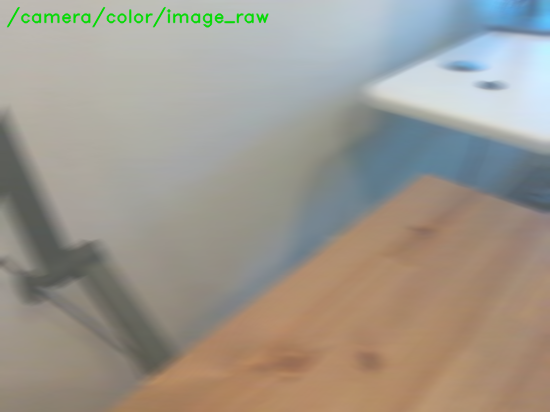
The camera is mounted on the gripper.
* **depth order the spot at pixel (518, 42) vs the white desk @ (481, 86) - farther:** the spot at pixel (518, 42)
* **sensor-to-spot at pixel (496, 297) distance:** 0.48 meters
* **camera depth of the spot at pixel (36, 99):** 0.56 meters
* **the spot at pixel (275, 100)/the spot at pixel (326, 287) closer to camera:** the spot at pixel (326, 287)
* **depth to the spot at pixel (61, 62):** 0.56 meters
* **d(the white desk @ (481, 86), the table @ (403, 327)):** 0.58 meters
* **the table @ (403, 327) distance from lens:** 0.45 meters
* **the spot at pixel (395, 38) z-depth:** 1.05 meters
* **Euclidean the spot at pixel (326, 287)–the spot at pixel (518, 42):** 0.87 meters
